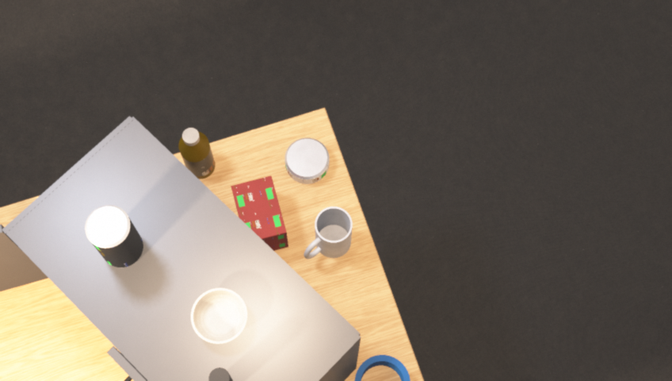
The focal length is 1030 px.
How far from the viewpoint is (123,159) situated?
167.1 cm

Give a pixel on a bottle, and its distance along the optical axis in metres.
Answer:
(196, 153), 1.866 metres

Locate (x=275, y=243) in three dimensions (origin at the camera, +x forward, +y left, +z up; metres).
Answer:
(1.885, 0.111, -0.097)

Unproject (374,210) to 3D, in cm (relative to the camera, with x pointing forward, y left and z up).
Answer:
(285.4, -10.7, -5.6)

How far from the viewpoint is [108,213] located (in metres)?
1.513

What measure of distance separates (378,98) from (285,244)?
1.135 meters

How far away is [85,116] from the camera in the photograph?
2.941 metres

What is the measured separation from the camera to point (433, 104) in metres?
2.961

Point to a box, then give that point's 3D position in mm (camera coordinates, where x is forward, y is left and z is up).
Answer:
(261, 211), at (1854, 134, -38)

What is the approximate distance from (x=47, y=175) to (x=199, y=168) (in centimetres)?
110.9

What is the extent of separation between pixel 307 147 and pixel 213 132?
1015 mm

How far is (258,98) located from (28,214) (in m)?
1.385

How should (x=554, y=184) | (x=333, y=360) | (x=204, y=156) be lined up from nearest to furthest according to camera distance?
(x=333, y=360) → (x=204, y=156) → (x=554, y=184)

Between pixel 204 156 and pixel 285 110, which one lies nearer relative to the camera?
pixel 204 156

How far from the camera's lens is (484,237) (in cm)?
283.1

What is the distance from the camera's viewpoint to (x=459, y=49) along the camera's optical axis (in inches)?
118.82

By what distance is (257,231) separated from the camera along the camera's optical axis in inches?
72.50

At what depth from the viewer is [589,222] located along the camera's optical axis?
2.847 metres

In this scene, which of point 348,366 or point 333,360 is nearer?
point 333,360
